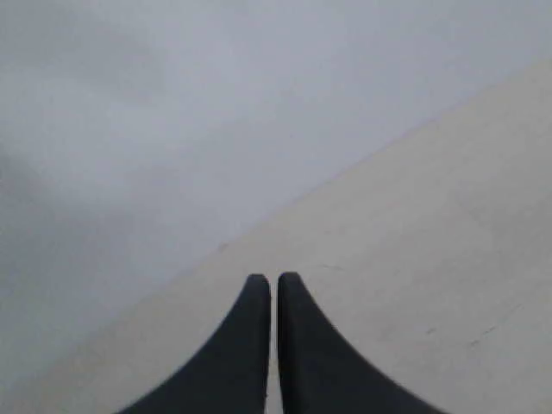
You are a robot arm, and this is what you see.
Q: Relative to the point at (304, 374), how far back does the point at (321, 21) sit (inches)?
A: 20.4
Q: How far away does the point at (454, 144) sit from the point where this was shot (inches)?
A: 22.9
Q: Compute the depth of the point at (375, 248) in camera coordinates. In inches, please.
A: 19.1
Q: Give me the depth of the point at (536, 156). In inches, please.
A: 18.4
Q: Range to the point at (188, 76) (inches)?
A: 23.9
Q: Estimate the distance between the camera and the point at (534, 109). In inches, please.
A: 21.5
